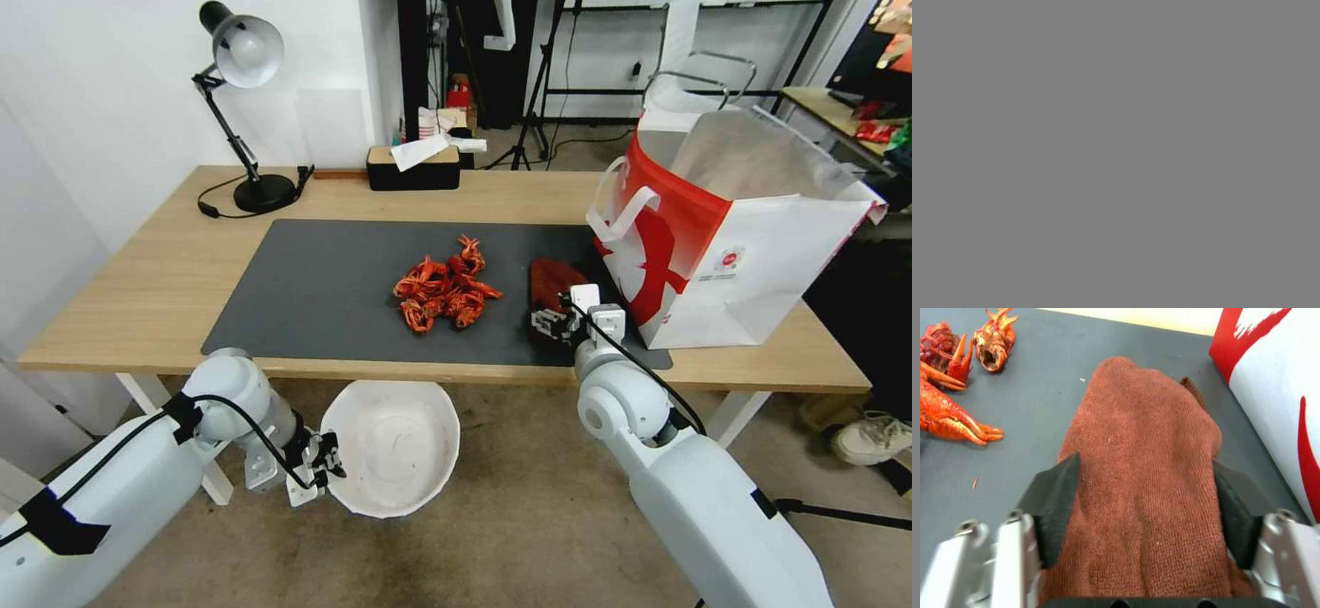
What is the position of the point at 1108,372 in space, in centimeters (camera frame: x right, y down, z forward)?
(-1.1, -6.1, 19.1)

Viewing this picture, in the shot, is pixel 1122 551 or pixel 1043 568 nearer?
pixel 1043 568

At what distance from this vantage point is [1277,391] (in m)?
0.153

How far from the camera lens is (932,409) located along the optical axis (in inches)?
5.51

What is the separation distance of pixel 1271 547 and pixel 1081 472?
100 mm

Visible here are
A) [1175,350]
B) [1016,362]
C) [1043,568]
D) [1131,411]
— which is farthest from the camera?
[1175,350]

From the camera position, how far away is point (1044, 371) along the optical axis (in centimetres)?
23.2

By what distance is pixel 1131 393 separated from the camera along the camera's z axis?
16.7 cm

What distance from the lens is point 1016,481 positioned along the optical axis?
14.5 cm

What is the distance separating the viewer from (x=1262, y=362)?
168 mm

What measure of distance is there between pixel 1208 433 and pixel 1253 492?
5.1cm

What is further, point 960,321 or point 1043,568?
point 960,321

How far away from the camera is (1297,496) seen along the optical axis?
0.150 m

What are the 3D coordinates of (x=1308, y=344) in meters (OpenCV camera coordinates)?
(0.121, -0.055, 0.130)

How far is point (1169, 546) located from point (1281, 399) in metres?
0.129

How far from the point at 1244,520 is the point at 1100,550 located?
0.214 feet

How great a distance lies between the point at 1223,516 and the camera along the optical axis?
97mm

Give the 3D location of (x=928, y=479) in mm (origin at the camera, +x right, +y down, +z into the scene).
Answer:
(-131, 11, 138)

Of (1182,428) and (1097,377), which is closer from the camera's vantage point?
(1182,428)

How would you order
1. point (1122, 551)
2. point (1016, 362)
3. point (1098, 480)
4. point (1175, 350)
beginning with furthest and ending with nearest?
point (1175, 350), point (1016, 362), point (1098, 480), point (1122, 551)

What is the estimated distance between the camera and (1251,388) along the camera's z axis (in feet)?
0.604

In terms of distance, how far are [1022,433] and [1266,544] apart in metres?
0.173

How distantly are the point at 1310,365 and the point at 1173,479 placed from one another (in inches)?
4.23
